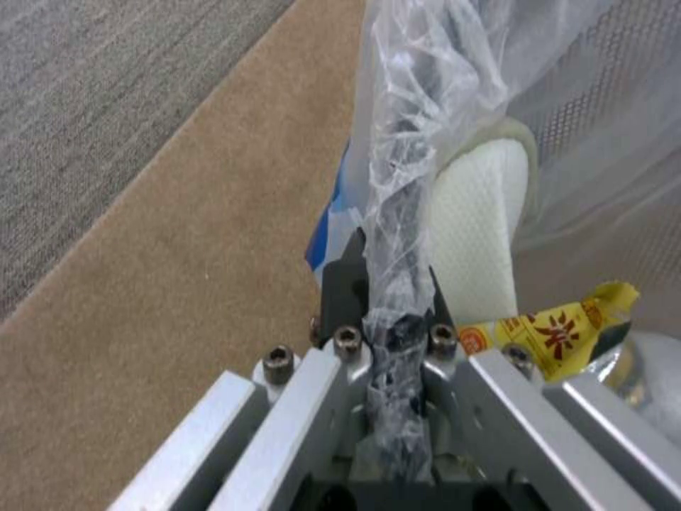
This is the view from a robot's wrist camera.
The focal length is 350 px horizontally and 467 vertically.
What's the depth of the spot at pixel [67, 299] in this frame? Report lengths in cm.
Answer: 39.7 cm
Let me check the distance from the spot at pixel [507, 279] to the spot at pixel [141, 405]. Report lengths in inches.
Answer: 15.3 in
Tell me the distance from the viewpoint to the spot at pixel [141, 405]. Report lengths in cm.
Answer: 38.1 cm
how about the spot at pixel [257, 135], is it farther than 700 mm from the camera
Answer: no
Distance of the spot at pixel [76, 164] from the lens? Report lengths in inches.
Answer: 18.0 in
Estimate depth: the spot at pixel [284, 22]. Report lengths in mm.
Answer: 652 mm
